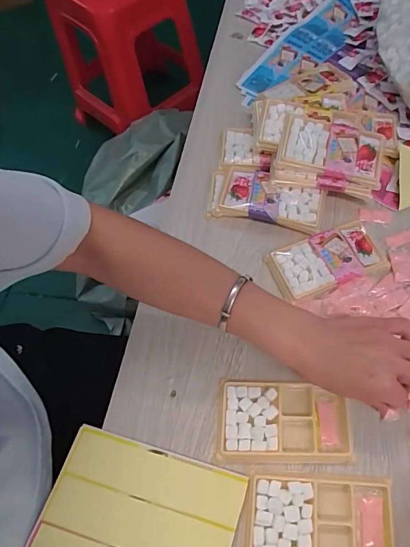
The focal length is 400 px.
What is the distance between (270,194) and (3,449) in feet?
1.259

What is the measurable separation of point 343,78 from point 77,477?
62.1 centimetres

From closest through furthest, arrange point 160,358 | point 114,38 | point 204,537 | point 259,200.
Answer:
1. point 204,537
2. point 160,358
3. point 259,200
4. point 114,38

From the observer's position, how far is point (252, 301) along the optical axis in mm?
355

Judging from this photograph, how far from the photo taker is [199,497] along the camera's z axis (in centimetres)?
37.3

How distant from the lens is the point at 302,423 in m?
0.389

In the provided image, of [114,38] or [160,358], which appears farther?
[114,38]

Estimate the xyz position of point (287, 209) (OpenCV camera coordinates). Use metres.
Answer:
(0.108, -0.082, 0.495)

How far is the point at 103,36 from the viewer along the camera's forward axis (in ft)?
4.085

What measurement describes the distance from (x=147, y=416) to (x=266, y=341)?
0.155 meters

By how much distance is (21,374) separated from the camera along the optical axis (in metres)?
0.479

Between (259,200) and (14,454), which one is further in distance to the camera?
(259,200)

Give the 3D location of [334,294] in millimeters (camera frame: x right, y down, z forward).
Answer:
(156, 25, 451)

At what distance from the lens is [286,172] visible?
1.645ft

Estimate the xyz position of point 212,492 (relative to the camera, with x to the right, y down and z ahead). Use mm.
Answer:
(10, 203, 372)

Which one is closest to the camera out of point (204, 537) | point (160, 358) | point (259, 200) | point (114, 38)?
point (204, 537)

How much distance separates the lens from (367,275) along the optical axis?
453 millimetres

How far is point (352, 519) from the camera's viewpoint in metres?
0.340

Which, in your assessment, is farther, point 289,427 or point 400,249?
point 400,249

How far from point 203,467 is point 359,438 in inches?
6.40

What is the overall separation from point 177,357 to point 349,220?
27.7cm

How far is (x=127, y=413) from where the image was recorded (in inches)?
16.50

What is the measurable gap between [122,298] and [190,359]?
68.5 cm
